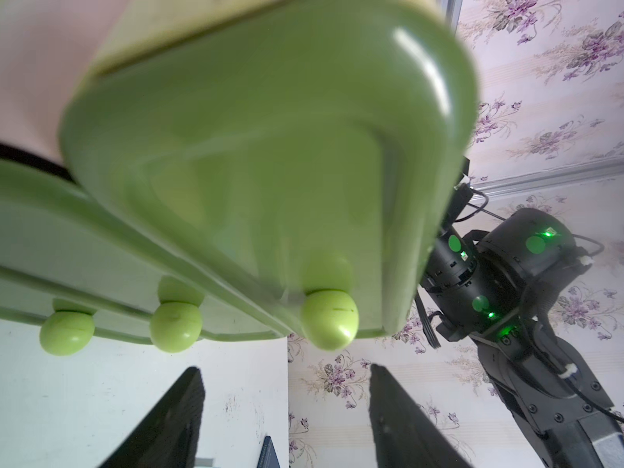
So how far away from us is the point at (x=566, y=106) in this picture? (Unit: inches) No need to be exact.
23 in.
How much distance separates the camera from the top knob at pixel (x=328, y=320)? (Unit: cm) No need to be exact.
10 cm.
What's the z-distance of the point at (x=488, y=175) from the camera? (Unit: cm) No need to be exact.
75 cm.
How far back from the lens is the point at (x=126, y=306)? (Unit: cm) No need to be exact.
13 cm.
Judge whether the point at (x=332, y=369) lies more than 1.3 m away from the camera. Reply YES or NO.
NO.
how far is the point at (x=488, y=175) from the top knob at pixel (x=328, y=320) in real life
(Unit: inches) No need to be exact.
33 in.
